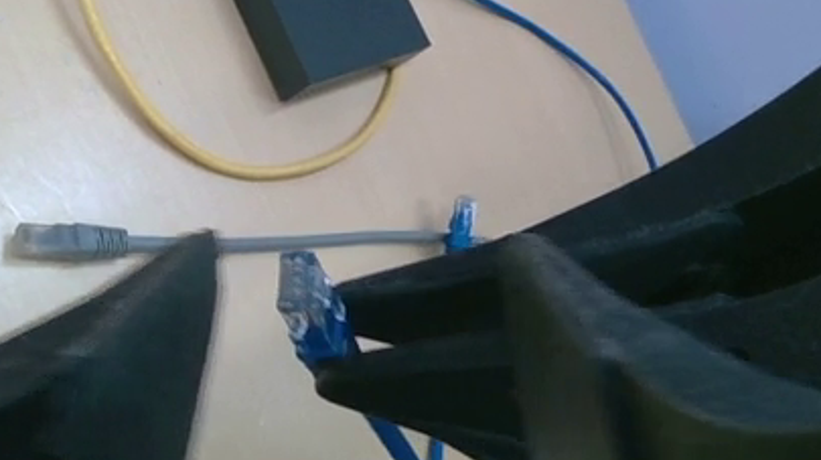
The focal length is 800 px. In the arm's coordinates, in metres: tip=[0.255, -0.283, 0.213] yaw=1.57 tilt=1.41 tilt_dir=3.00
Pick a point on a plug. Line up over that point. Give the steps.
Plug: pixel (309, 304)
Spot straight below the gripper: (17, 396)
Gap right in the picture ≈ -0.002 m
Gap up in the picture ≈ -0.008 m, ignoring height (the point only appears above the landing spot because of the viewpoint)
Picture right, in the arm's axes = (cos(yaw), sin(yaw)) = (cos(1.57), sin(1.57)) = (0.001, 1.000)
Picture up, in the arm's axes = (-sin(yaw), cos(yaw)) = (-1.000, 0.001)
Move = gap right × picture right + gap up × picture up = -0.002 × (0.001, 1.000) + (-0.008) × (-1.000, 0.001) = (0.008, -0.002) m
Target = tip + move = (0.255, -0.283) + (0.008, -0.002) = (0.263, -0.285) m
Distance to move = √(0.008² + (-0.002)²) = 0.008 m
Lined up to begin with (within 0.02 m)? 0.008 < 0.02, so yes
